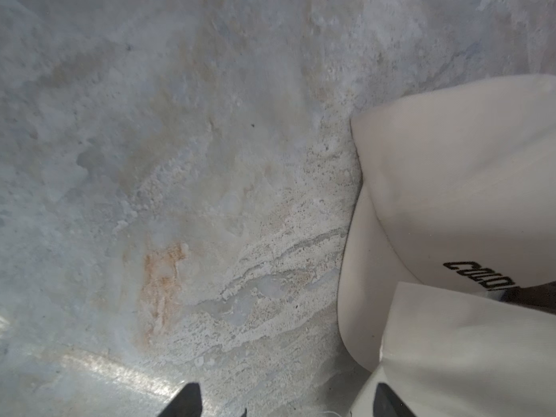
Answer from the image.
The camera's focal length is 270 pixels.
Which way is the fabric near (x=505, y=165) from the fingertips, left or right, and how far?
It comes to 10.6 cm to the right.
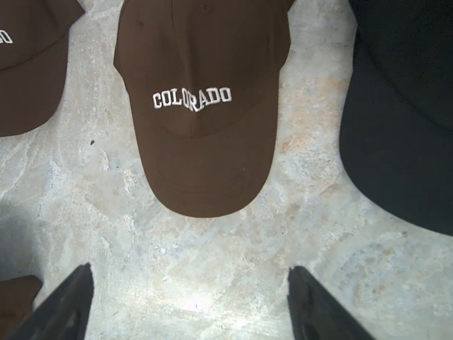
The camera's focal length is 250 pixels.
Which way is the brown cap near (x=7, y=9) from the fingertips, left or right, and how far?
It comes to 21.8 cm to the left.
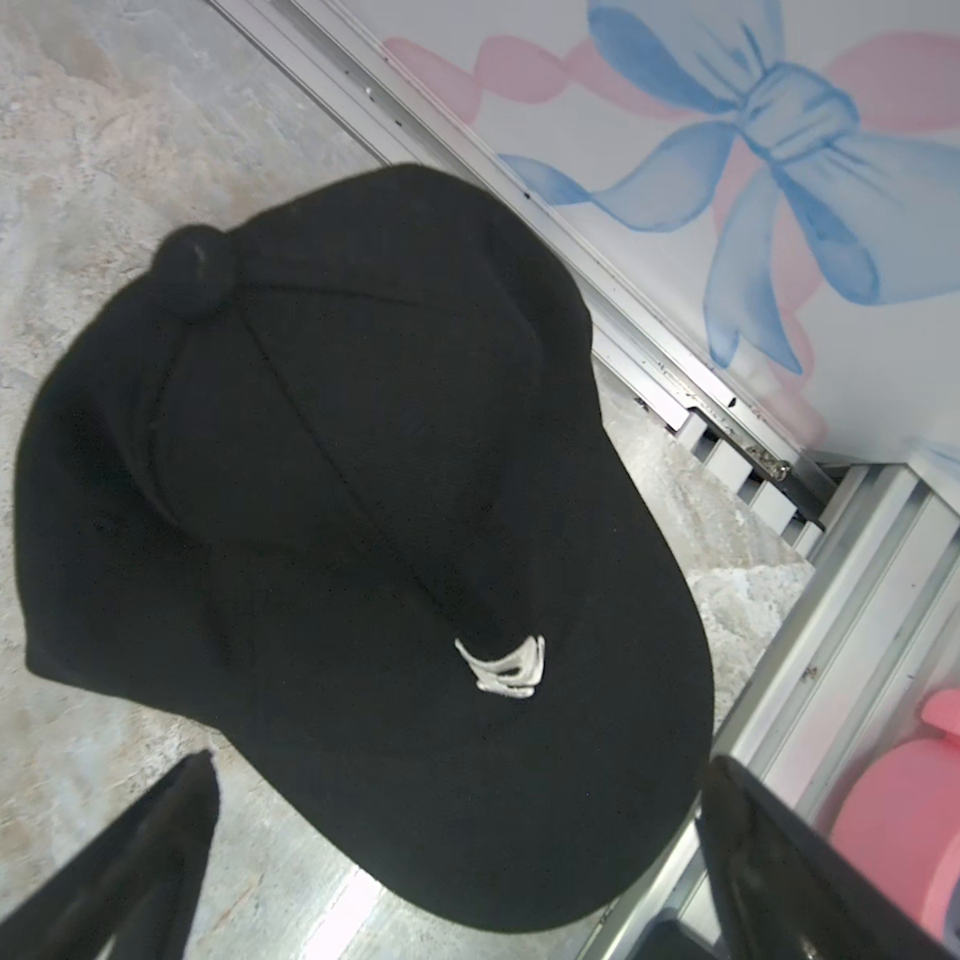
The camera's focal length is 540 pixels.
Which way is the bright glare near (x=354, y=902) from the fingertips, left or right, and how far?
It comes to 4.4 cm to the left.
